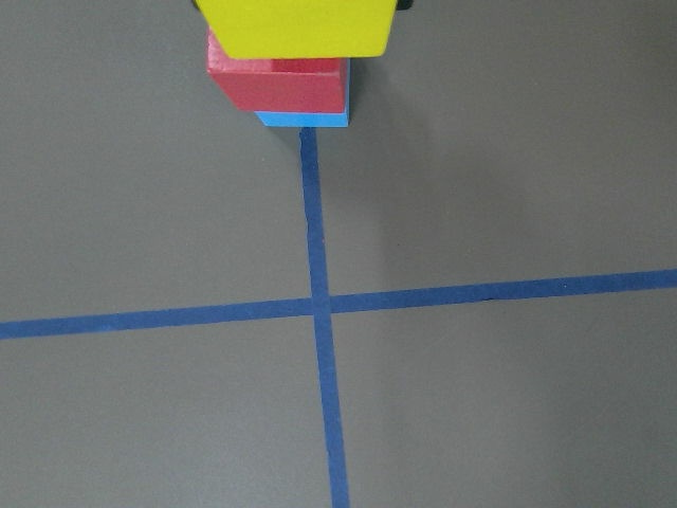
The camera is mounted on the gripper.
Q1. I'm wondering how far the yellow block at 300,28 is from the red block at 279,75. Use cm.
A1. 5

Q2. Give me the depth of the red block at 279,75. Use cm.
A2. 19

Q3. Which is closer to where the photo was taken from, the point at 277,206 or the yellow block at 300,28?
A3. yellow block at 300,28

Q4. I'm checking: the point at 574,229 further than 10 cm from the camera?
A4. Yes.

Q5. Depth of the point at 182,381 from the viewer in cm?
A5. 28

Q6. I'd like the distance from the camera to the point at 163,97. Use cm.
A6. 28

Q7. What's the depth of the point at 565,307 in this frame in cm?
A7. 27

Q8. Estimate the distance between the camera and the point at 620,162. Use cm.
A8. 27

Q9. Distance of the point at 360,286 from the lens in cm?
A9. 28

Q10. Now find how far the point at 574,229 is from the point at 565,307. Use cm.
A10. 4

